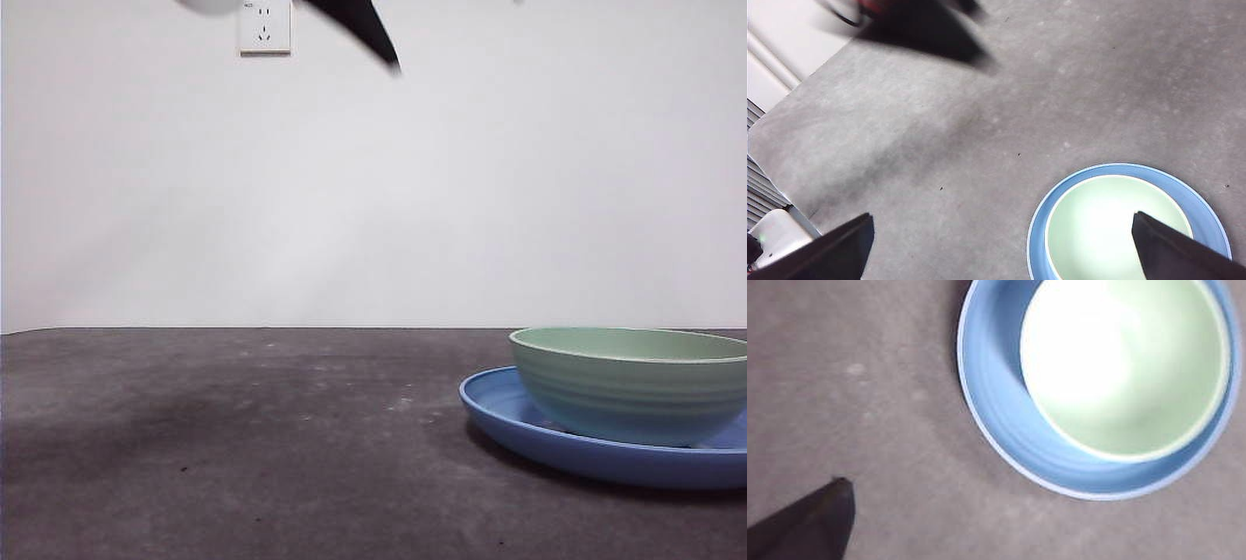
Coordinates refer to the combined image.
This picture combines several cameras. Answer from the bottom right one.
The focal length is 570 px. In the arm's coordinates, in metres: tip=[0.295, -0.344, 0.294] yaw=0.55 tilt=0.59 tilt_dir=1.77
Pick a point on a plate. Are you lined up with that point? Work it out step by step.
Plate: at (994, 352)
Where the gripper would land: (981, 476)
Error right in the image: about 0.006 m
Error up in the image: about 0.081 m
Image right, in the arm's axes = (cos(yaw), sin(yaw)) = (cos(0.55), sin(0.55)) = (0.853, 0.523)
Image up, in the arm's axes = (-sin(yaw), cos(yaw)) = (-0.523, 0.853)
Move = error right * image right + error up * image up = 0.006 * (0.853, 0.523) + 0.081 * (-0.523, 0.853) = (-0.037, 0.072) m
Goal = tip + move = (0.295, -0.344) + (-0.037, 0.072) = (0.258, -0.272) m
Length of the move = sqrt((-0.037)^2 + 0.072^2) = 0.081 m
Lined up (within 0.02 m)? 0.081 >= 0.02, so no
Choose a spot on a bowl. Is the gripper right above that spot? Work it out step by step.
Bowl: at (1126, 349)
Where the gripper would land: (981, 476)
Error right in the image: about 0.101 m
Error up in the image: about 0.088 m
Image right, in the arm's axes = (cos(yaw), sin(yaw)) = (cos(0.55), sin(0.55)) = (0.853, 0.523)
Image up, in the arm's axes = (-sin(yaw), cos(yaw)) = (-0.523, 0.853)
Move = error right * image right + error up * image up = 0.101 * (0.853, 0.523) + 0.088 * (-0.523, 0.853) = (0.040, 0.128) m
Goal = tip + move = (0.295, -0.344) + (0.040, 0.128) = (0.335, -0.216) m
Length of the move = sqrt(0.040^2 + 0.128^2) = 0.134 m
Lined up (within 0.02 m)? 0.134 >= 0.02, so no
